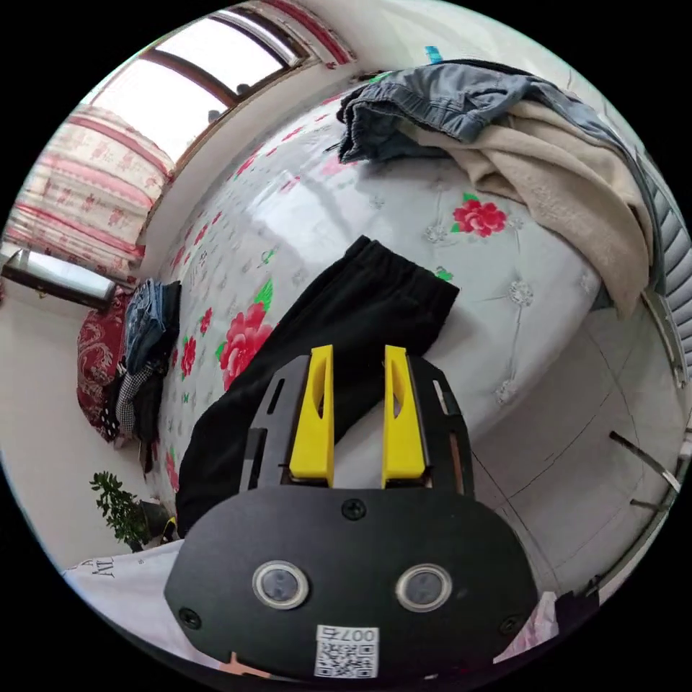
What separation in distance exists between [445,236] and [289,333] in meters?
0.381

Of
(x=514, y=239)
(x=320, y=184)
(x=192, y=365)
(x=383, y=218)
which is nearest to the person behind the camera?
(x=514, y=239)

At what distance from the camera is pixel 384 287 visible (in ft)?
1.083

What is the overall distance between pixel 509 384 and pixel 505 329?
8.6 cm

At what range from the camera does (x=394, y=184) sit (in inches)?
16.33

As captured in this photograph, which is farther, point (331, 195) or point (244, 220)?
point (244, 220)

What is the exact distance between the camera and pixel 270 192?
72.7 cm

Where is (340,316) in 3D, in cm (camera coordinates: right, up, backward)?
(-1.6, 6.8, -36.6)

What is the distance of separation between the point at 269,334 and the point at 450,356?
1.399ft

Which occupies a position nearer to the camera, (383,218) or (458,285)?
(458,285)

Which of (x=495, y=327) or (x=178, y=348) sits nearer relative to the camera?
(x=495, y=327)

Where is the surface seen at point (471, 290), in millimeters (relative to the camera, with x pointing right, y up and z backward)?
(208, 108, -298)

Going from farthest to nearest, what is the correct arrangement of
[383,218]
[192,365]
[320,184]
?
[192,365]
[320,184]
[383,218]

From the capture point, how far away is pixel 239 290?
2.085 feet

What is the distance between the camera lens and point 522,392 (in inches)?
9.68

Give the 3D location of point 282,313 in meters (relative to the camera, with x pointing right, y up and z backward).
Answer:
(-0.171, 0.104, -0.494)

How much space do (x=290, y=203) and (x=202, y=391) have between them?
0.787m

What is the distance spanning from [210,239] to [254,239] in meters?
0.681

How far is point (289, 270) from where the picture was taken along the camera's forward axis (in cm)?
51.5

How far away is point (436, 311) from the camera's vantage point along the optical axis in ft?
0.942

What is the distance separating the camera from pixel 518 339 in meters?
0.251

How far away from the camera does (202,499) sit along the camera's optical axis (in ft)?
1.559

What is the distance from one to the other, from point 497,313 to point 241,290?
72.2 cm
